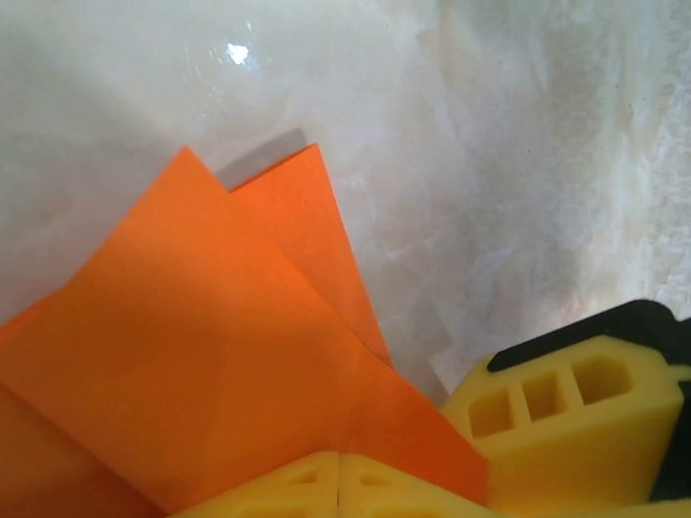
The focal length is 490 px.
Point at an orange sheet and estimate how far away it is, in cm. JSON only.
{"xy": [187, 357], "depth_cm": 7.0}
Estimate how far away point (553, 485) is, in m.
0.09
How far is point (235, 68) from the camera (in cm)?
7.2
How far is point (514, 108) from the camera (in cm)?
13.1
